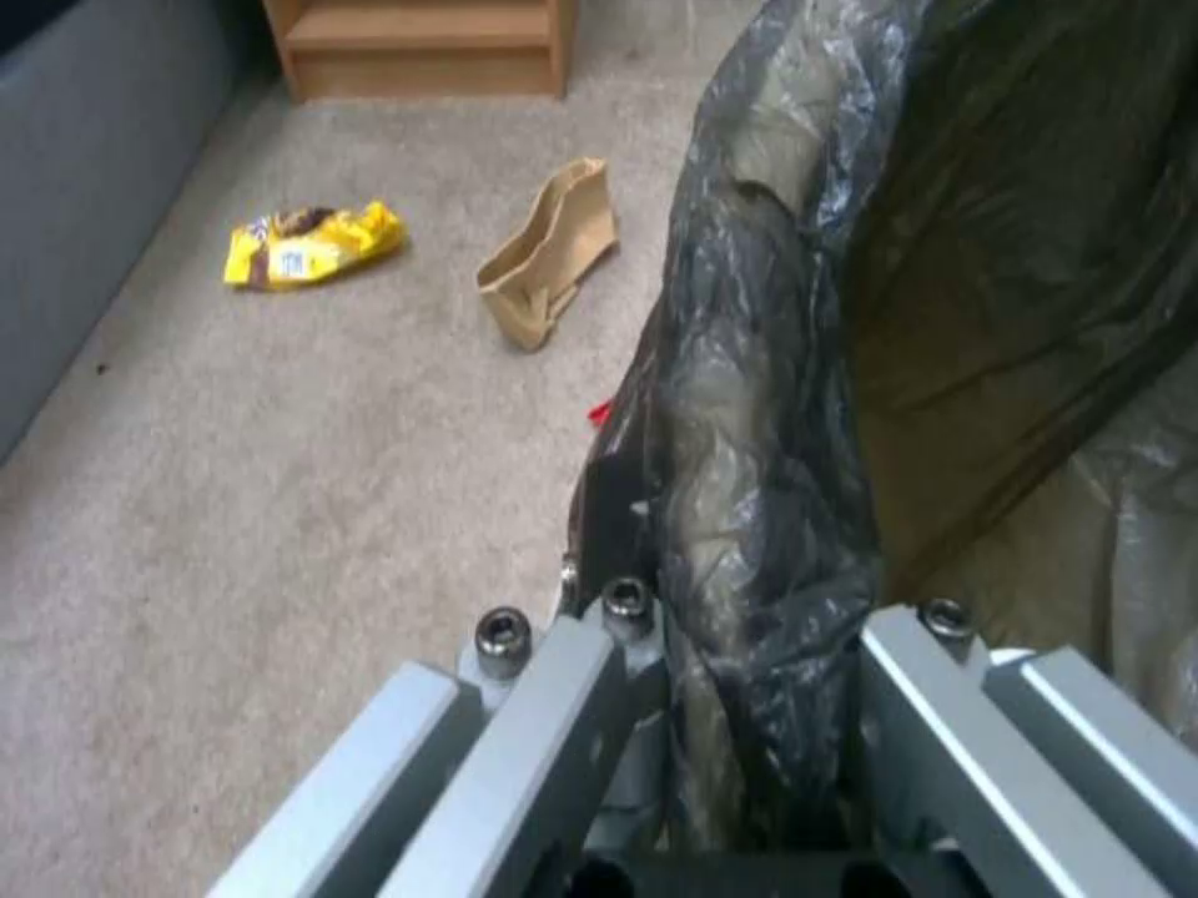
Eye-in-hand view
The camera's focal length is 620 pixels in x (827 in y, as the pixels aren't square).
<question>How big is the yellow snack wrapper along its longest side, in mm?</question>
<answer>191mm</answer>
